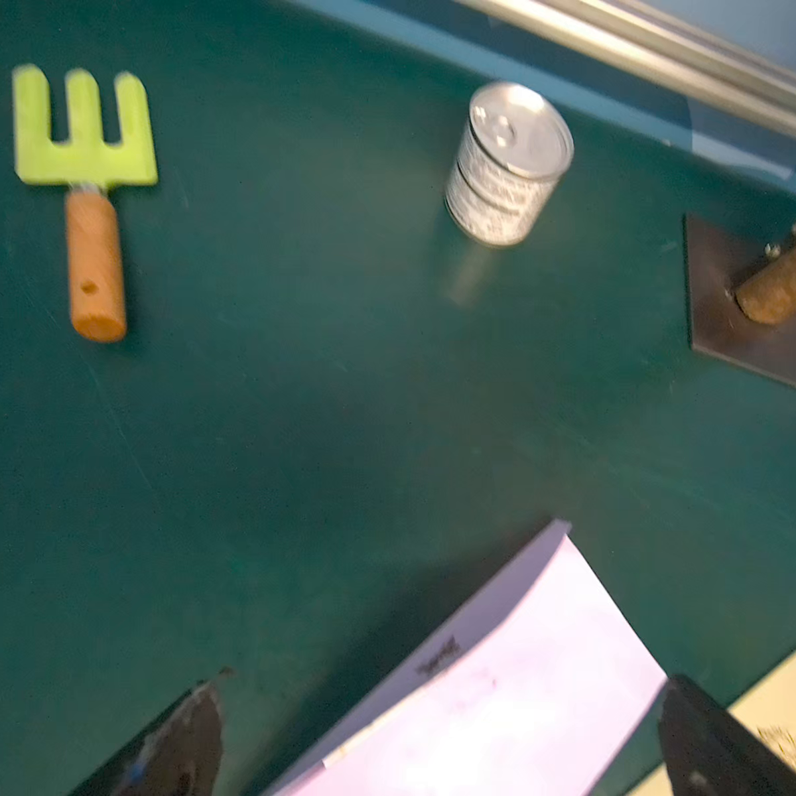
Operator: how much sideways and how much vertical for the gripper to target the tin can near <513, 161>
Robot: Go 1.7 in to the right and 3.9 in up.
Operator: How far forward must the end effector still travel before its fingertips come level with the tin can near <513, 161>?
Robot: 9.9 in forward.
